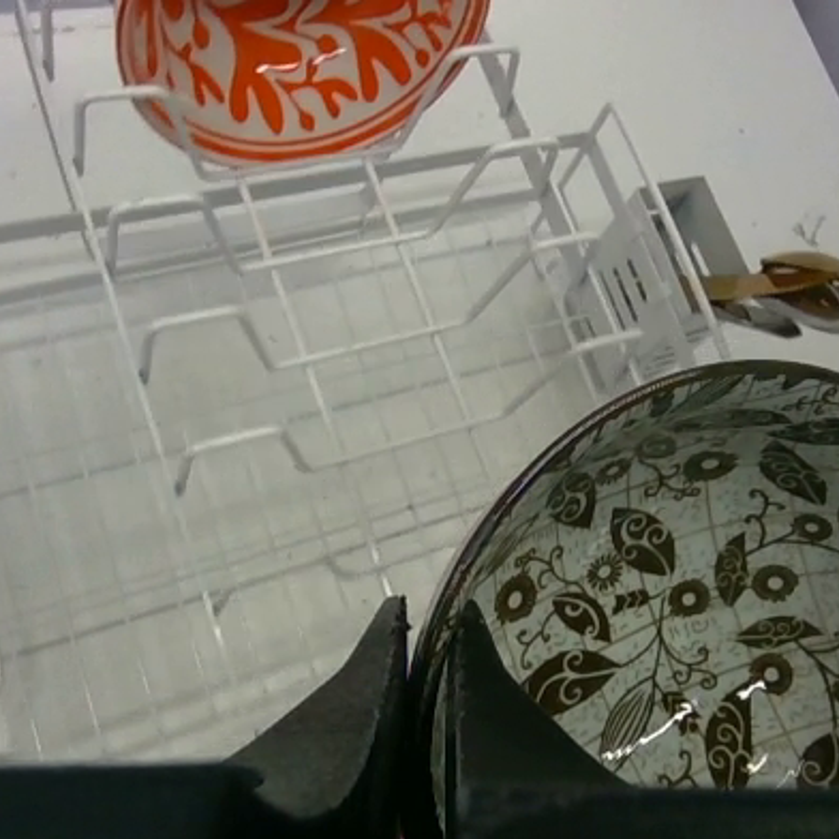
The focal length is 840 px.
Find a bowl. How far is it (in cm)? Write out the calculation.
Position in the image: (277, 80)
Endpoints: (125, 82), (448, 82)
Size in the image = 448 - 125 = 323 px
Actual size: about 10.3 cm
Depth = focal length * actual size / size in the image = 840 * 10.3 / 323 = 26.8 cm
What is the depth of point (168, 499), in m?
0.472
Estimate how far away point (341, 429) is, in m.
0.511
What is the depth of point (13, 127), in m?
0.505
